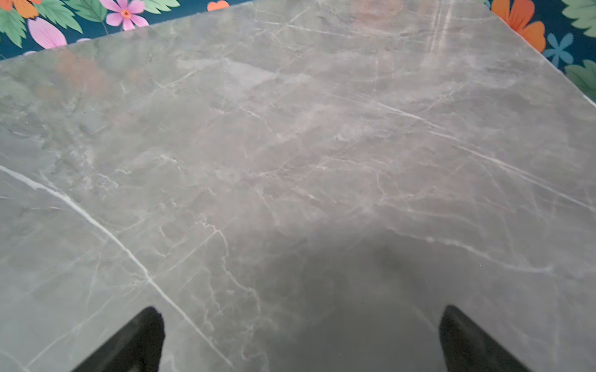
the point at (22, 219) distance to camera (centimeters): 22.1
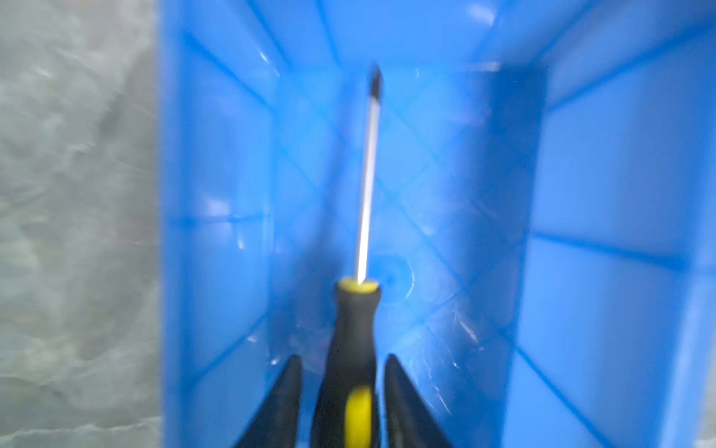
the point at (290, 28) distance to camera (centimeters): 8.7
